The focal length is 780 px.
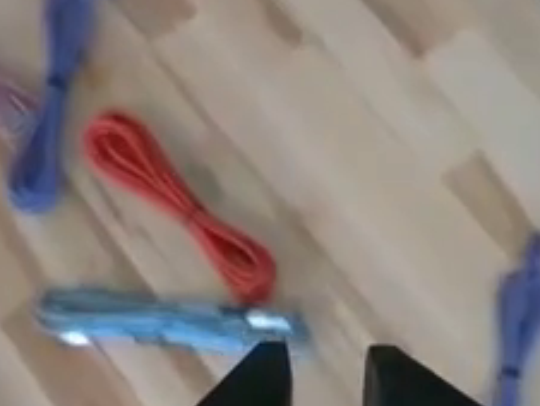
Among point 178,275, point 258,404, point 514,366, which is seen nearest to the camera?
point 258,404

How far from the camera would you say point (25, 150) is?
0.50 m

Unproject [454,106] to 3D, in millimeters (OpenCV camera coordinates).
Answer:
(116, -60, 496)

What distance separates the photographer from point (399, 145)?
491 mm

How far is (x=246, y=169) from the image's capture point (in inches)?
19.42

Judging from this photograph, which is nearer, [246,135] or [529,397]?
[529,397]

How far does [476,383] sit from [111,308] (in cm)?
21.8

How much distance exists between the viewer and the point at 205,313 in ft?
1.49

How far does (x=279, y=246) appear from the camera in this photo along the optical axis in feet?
1.57

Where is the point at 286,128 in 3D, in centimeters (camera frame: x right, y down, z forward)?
(1.1, -4.6, 49.9)

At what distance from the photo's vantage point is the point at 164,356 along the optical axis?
0.46 metres

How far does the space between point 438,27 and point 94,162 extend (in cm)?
23.7

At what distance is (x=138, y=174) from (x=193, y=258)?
0.206 feet

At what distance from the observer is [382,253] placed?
472mm

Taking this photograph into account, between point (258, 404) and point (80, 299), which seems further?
point (80, 299)

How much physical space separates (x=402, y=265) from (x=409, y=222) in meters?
0.03

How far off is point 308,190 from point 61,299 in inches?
6.46

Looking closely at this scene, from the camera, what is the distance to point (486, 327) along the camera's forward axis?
0.46 meters

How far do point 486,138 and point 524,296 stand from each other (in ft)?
0.34

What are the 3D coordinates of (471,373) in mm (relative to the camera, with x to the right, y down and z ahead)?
(117, 100, 448)

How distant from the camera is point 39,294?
1.567ft

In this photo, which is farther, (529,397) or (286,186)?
(286,186)

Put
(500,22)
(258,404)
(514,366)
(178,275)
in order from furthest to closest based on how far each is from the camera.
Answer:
1. (500,22)
2. (178,275)
3. (514,366)
4. (258,404)
